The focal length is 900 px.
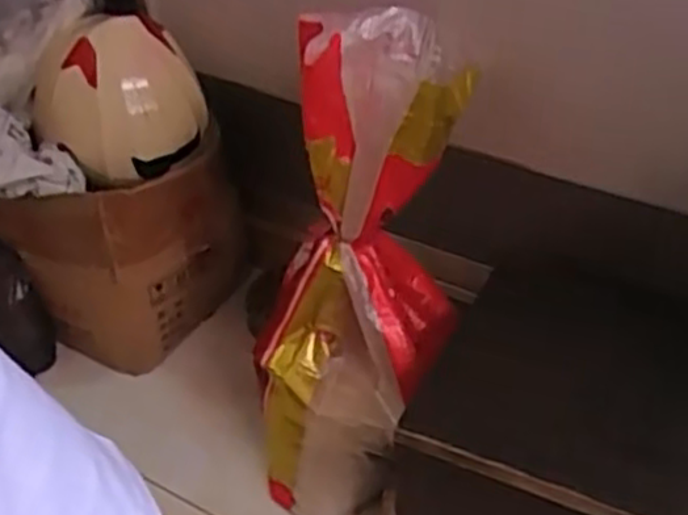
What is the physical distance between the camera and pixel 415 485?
1084 millimetres

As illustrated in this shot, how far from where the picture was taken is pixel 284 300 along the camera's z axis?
3.887 feet

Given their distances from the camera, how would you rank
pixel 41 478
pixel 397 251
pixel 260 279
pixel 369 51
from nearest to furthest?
pixel 41 478, pixel 369 51, pixel 397 251, pixel 260 279

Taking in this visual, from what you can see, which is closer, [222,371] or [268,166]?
[222,371]

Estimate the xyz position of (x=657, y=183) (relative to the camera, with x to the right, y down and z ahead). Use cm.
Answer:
(38.5, -9.1, 109.8)

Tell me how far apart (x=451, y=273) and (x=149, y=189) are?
0.456 meters

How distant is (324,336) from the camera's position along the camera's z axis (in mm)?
1159

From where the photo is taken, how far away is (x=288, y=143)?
147.5cm

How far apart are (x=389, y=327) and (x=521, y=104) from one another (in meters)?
0.341

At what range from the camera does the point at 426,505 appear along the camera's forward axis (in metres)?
1.078

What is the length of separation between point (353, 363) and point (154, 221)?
351mm

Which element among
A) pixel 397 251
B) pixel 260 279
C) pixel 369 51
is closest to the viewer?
pixel 369 51

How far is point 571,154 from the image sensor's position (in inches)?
45.10

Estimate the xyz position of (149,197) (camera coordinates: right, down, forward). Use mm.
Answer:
(-265, -81, 1226)

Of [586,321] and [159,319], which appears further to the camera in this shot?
[159,319]

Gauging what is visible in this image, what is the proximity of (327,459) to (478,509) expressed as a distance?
0.670ft

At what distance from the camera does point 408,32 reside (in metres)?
1.079

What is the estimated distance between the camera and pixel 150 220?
1.254 metres

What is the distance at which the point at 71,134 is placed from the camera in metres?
1.271

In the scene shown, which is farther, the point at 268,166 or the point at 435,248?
the point at 268,166

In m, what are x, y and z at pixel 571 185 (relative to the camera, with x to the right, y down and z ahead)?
(0.295, -0.093, 1.160)

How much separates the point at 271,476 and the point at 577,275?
1.616 feet

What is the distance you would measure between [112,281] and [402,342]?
456 millimetres
